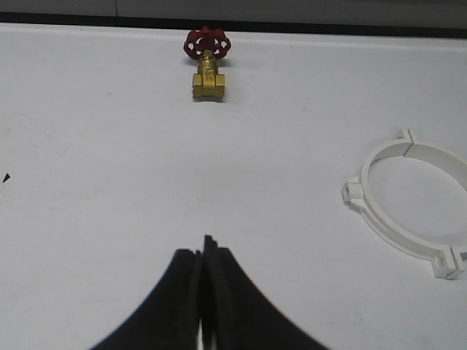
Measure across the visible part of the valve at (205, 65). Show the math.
Actual size ≈ 7.1 cm
Endpoints: (205, 95), (207, 28)
Size in pixels = √((207 - 205)² + (95 - 28)²) = 67 px
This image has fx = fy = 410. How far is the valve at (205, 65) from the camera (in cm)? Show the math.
Depth = focal length · actual size / size in pixels = 410 · 7.1 / 67 = 43.4 cm
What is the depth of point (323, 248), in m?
0.353
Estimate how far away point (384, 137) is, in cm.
43.3
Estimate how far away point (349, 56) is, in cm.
50.7
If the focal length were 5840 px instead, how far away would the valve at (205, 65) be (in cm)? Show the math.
Depth = focal length · actual size / size in pixels = 5840 · 7.1 / 67 = 618.9 cm
